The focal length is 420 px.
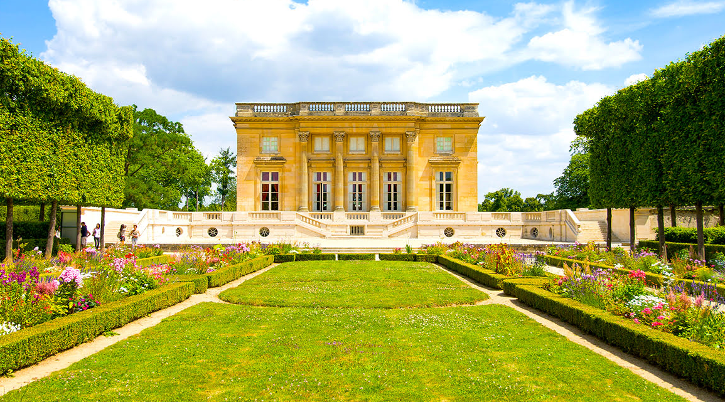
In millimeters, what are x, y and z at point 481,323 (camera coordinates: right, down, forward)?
(2281, 2343, 8145)

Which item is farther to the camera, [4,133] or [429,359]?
[4,133]

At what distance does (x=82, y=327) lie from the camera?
6.94m

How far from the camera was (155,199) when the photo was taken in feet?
135

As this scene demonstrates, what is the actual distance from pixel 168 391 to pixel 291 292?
648 cm

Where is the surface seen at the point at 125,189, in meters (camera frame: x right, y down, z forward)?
(-21.68, -1.10, 38.53)

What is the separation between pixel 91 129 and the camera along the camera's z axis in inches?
758

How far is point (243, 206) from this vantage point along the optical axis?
126 ft

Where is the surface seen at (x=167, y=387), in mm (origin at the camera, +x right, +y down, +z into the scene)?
(-2332, 2240, 5057)

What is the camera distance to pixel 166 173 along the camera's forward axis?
42766 millimetres

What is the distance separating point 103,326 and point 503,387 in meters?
6.75

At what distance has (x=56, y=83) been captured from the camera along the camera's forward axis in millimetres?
16843

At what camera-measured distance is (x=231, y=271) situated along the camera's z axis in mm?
14039

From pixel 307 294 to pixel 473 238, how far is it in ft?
71.1

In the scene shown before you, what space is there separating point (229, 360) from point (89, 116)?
1732cm

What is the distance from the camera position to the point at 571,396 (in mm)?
4896

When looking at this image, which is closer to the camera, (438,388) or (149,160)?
(438,388)

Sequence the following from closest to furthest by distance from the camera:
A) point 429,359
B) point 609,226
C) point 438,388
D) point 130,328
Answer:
point 438,388
point 429,359
point 130,328
point 609,226

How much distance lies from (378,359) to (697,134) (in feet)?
51.6

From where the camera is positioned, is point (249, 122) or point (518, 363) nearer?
point (518, 363)

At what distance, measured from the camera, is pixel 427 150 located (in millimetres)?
39053

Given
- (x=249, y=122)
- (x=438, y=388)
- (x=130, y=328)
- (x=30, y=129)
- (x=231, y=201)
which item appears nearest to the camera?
(x=438, y=388)

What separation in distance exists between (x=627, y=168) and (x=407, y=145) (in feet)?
69.1
